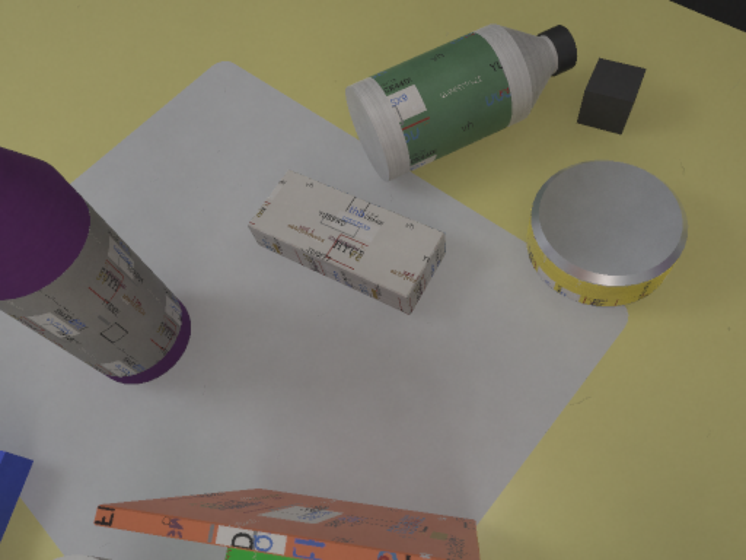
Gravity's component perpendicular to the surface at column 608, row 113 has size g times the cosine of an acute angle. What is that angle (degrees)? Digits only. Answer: 90
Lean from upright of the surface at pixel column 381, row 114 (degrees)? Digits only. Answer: 63
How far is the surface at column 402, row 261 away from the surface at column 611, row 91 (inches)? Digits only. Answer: 7.0
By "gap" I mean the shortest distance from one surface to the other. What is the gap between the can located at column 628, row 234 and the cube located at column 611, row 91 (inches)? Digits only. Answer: 1.9
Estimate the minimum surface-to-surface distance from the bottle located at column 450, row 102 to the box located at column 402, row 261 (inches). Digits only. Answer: 0.9
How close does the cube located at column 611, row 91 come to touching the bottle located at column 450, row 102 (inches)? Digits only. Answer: 0.5
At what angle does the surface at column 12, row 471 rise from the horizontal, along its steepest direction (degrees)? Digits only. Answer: 90
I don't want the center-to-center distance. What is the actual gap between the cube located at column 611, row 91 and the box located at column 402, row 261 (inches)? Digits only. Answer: 5.4
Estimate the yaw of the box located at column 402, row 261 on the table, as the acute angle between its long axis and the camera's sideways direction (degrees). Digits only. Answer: 30
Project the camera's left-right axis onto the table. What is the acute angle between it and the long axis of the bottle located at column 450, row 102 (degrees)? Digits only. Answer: 25
